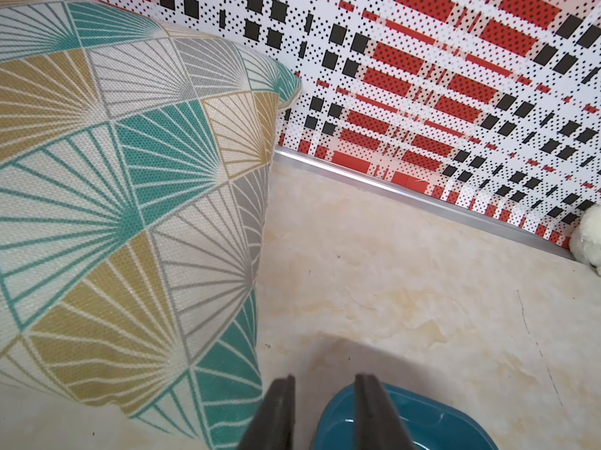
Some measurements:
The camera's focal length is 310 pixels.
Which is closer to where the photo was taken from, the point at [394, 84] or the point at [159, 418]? point at [159, 418]
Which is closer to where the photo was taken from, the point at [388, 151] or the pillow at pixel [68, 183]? pillow at pixel [68, 183]
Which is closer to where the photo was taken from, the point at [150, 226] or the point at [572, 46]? point at [150, 226]
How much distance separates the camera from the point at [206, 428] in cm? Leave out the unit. 18.0
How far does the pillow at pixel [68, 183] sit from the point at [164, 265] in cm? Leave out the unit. 6.6
